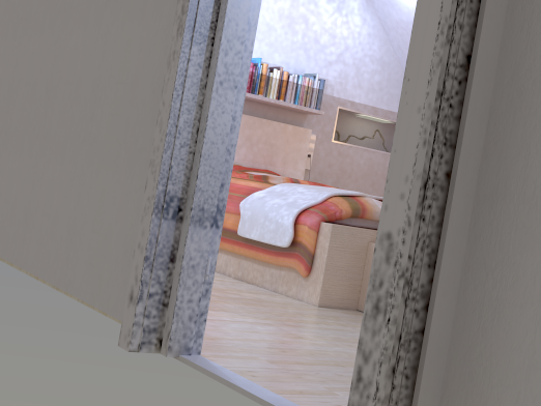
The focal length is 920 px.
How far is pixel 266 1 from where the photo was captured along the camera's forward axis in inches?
280

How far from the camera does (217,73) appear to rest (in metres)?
2.34

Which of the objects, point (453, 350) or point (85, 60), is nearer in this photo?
point (453, 350)

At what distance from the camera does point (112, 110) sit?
10.2 feet

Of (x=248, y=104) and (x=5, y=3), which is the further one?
(x=248, y=104)

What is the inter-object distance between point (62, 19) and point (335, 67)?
13.5 feet

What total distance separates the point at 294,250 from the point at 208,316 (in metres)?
1.00

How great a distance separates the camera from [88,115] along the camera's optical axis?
3.27 meters

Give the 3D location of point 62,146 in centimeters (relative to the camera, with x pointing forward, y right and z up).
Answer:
(345, -76, 21)

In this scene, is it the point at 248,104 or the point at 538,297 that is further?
the point at 248,104

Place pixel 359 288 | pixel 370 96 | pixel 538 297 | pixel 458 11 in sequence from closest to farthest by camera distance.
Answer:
1. pixel 538 297
2. pixel 458 11
3. pixel 359 288
4. pixel 370 96

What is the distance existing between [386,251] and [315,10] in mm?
6039

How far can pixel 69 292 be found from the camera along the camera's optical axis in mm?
3184

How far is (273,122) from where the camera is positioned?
714 centimetres

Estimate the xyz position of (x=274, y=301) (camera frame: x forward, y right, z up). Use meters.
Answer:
(3.84, 0.02, -0.41)

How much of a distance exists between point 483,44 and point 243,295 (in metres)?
2.42

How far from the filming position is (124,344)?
7.71 feet

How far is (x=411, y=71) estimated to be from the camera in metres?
1.55

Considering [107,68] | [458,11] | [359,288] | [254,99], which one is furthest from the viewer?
[254,99]

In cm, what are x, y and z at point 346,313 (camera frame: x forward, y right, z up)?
(386, 32, -46)

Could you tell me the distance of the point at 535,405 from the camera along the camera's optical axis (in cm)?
145

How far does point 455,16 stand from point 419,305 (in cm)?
52

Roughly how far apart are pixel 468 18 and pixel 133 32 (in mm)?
1647
